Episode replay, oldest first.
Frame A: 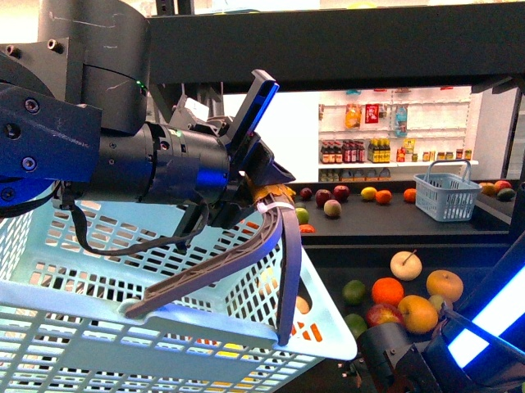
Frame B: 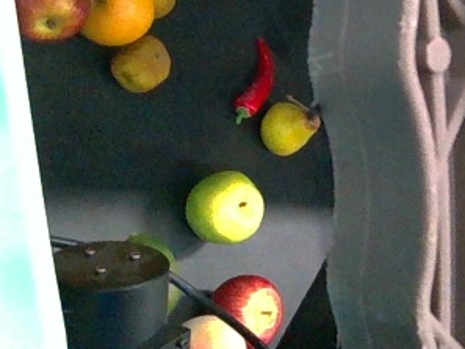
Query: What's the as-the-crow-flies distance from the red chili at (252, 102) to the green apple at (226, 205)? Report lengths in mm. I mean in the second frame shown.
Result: Approx. 176 millimeters.
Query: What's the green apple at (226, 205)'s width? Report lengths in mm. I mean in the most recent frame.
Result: Approx. 79 millimeters.
